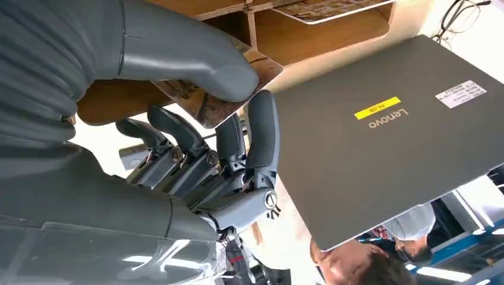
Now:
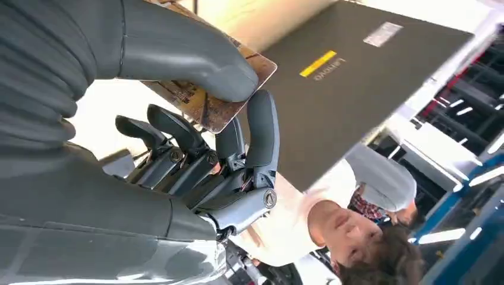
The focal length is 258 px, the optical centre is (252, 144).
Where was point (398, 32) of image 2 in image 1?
[479, 96]
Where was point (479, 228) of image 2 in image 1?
[487, 280]
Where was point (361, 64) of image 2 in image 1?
[425, 124]
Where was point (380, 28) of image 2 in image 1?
[460, 85]
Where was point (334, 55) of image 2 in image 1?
[398, 103]
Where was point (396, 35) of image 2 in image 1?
[475, 99]
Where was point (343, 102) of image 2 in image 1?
[392, 163]
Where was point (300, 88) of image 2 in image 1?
[350, 131]
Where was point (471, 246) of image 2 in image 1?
out of view
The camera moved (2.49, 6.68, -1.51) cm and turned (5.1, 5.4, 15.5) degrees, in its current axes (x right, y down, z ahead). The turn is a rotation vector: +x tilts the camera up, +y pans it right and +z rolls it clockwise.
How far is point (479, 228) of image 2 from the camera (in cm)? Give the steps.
Match in image 1: (487, 280)
Lens distortion: small
With the camera's turn undone = (487, 280) rotated by (-5.1, -5.4, -15.5) degrees = (482, 234)
Shift in y = 234 - 228 = 6 px, too small to triangulate
Depth ≈ 366.7 cm
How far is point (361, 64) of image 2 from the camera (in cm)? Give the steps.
Match in image 1: (425, 124)
Lens distortion: small
With the camera's turn undone = (425, 124) rotated by (-5.1, -5.4, -15.5) degrees = (383, 108)
Shift in y = 108 - 64 = 44 px
Pixels from centre = 108 - 144 = -36 px
Depth = (focal length * move down - pixels from centre * move ahead) / shift = (258 * 6.68 - (-36) * (-1.51)) / 44 = (1723.44 - 54.36) / 44 = 1669.08 / 44 = 37.9 cm
